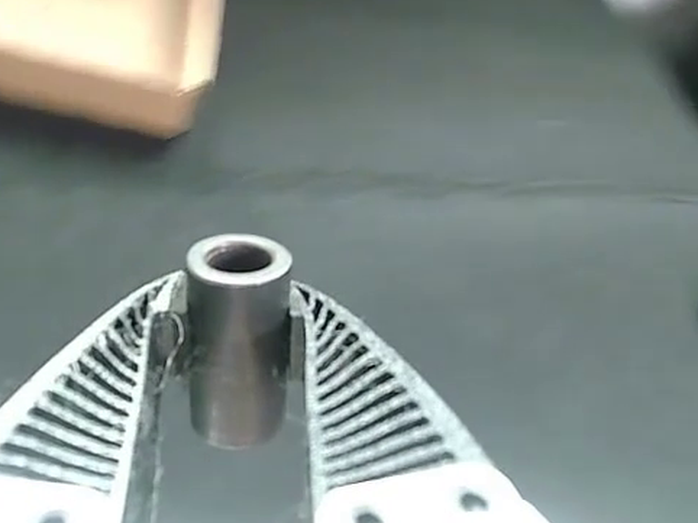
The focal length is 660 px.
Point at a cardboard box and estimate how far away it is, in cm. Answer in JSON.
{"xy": [15, 76], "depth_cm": 32.3}
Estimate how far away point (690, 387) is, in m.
0.368
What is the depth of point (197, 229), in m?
0.327
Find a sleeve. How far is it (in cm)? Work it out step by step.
Pixel: (238, 351)
Endpoints: (239, 235), (239, 448)
Span in pixels = 448 − 235 = 213 px
Physical span ≈ 4.2 cm
Distance from the camera = focal length × physical span ÷ span in pixels = 660 × 4.2 ÷ 213 = 13.0 cm
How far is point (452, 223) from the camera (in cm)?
38.1
